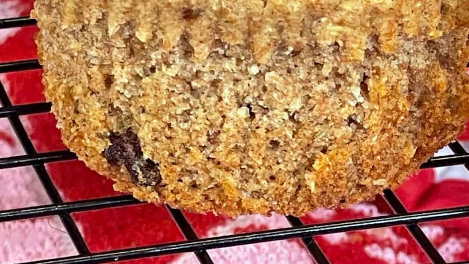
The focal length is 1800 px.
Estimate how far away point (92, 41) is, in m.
0.26
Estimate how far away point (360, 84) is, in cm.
25.3
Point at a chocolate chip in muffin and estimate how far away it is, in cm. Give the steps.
Position in the image: (132, 158)
Edge pixels: (109, 134), (157, 184)
Apparent size = sqrt((157 - 109)^2 + (184 - 134)^2) = 69 px
Real size: about 1.0 cm
Distance from the camera = focal length * real size / apparent size = 1800 * 1.0 / 69 = 26.1 cm
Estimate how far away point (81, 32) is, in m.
0.26
